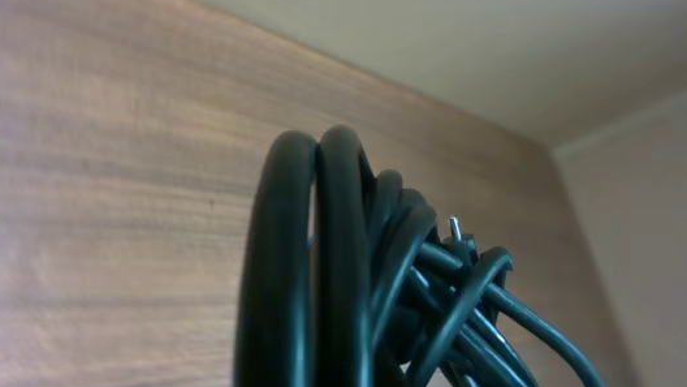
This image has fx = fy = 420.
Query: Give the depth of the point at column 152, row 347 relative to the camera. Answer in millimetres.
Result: 304 mm
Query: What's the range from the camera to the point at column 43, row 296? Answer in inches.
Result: 10.8 in
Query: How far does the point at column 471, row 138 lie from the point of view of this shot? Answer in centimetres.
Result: 72.9 cm
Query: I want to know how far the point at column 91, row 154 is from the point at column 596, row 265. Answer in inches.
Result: 35.2 in
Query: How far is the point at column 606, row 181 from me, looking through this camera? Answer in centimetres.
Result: 86.0 cm
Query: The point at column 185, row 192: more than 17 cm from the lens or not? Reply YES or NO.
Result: YES
